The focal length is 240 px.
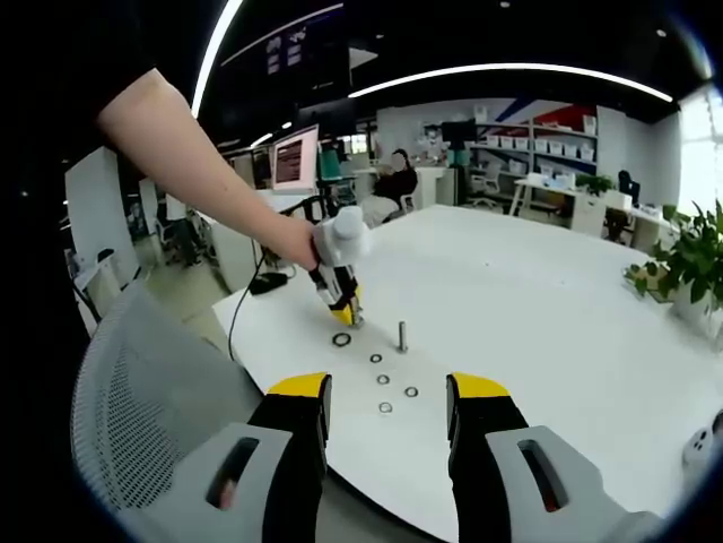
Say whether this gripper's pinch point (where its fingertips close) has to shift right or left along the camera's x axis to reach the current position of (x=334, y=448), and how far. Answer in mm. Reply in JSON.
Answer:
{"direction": "left", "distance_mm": 64}

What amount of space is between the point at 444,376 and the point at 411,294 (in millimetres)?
221

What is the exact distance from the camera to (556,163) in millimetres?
3564

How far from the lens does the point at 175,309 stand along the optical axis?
1.766 m

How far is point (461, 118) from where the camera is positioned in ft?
14.471

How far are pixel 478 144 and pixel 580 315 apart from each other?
17.709 feet

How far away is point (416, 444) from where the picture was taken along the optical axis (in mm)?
222

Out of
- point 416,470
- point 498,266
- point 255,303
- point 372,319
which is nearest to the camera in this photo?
point 416,470

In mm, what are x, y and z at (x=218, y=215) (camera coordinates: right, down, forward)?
(-199, -68, 241)

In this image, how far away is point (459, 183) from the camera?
4.074 m

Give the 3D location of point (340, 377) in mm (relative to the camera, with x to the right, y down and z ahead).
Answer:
(-58, 158, 326)

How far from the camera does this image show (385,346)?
1.239ft

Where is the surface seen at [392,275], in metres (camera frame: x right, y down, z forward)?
(0.032, 0.012, 0.592)

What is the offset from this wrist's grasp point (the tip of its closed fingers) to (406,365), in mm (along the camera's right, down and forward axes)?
(28, 88, 210)

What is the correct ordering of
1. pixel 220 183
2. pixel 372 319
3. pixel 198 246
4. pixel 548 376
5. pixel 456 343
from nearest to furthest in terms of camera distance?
1. pixel 220 183
2. pixel 548 376
3. pixel 456 343
4. pixel 372 319
5. pixel 198 246

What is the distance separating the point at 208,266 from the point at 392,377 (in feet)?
10.948

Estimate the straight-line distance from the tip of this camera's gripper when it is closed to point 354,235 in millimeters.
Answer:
197

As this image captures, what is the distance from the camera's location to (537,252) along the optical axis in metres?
0.643

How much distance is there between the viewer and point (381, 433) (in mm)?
239

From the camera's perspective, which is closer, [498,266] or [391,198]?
[498,266]

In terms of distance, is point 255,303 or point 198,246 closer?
point 255,303

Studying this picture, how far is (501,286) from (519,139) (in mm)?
5196

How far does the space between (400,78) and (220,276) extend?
4679 millimetres

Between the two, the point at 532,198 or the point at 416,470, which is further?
the point at 532,198

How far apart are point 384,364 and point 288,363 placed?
15.8 cm

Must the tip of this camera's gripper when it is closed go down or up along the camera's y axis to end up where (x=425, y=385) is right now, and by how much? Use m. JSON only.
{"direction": "down", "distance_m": 0.104}

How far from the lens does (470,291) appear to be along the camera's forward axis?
49.7 cm
